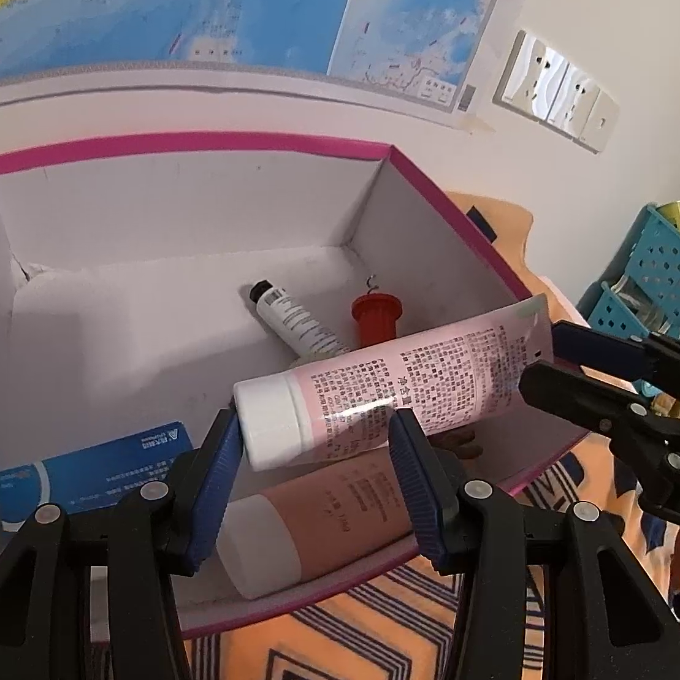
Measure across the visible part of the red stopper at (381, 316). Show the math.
Real size ≈ 3.3 cm
Endpoints: (357, 322), (402, 311)
Size in pixels = √((402 - 357)² + (322 - 311)²) = 46 px
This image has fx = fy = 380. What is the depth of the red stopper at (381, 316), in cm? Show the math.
Depth = focal length × real size / size in pixels = 380 × 3.3 / 46 = 27.3 cm
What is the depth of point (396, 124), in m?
0.299
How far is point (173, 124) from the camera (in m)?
0.236
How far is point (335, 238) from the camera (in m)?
0.325
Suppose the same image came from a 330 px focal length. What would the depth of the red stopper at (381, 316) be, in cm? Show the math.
Depth = focal length × real size / size in pixels = 330 × 3.3 / 46 = 23.7 cm
